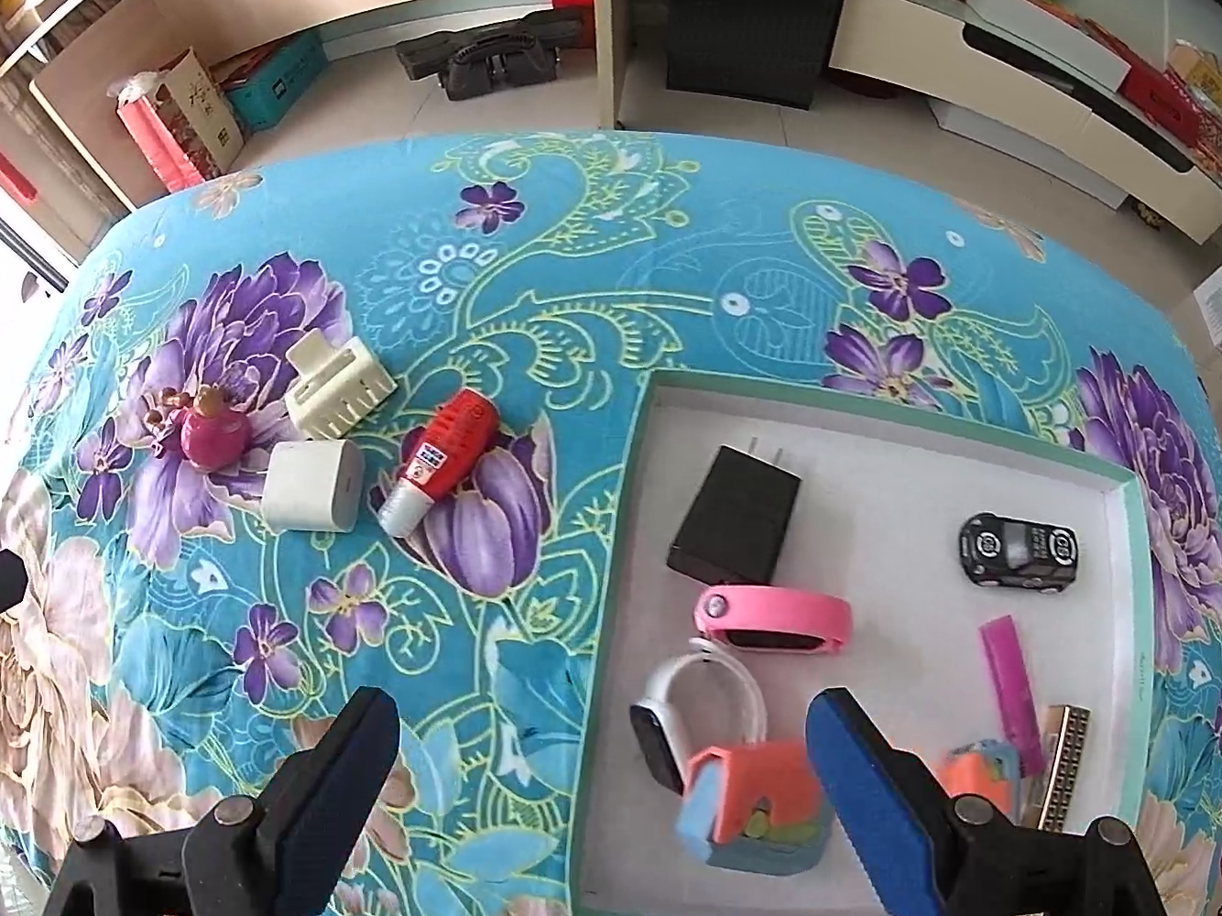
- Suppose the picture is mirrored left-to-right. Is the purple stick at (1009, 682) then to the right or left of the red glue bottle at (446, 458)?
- Left
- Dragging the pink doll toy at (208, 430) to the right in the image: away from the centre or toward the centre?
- Toward the centre
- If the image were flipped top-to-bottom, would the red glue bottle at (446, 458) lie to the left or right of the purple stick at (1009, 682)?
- Left
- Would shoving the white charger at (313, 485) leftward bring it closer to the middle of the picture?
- No
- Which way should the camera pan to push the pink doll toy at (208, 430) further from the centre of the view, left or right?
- Right
